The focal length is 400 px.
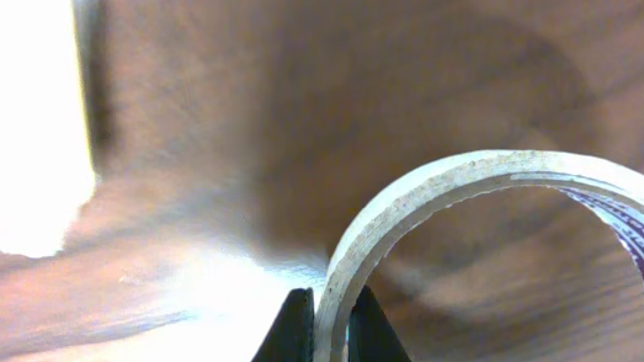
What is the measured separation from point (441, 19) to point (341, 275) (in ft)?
0.256

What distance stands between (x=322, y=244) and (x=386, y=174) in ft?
0.094

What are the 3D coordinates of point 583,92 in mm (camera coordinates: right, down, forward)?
(76, -26, 112)

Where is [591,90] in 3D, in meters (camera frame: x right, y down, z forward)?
(0.078, -0.026, 0.111)

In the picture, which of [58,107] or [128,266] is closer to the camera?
[58,107]

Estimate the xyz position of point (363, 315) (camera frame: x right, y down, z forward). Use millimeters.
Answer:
(8, 25, 76)

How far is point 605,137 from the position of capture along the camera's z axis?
0.370ft

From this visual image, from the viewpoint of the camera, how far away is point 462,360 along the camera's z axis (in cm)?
12.3

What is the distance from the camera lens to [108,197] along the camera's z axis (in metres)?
0.123

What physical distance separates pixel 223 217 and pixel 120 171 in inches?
1.33

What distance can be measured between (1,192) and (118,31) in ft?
0.193

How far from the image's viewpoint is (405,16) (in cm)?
11.2

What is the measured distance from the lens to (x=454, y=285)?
0.396ft

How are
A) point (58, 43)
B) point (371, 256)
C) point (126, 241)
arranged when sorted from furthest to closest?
point (126, 241) → point (58, 43) → point (371, 256)

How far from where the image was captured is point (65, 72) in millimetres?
105

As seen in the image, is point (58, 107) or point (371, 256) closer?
point (371, 256)

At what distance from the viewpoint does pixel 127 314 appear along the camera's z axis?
5.01 inches

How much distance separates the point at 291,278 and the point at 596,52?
0.366 ft

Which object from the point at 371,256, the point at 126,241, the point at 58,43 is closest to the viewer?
the point at 371,256

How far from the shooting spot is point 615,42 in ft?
0.358

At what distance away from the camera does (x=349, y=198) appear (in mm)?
119

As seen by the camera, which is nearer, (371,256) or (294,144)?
(371,256)

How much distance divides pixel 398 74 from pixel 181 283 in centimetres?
9.1
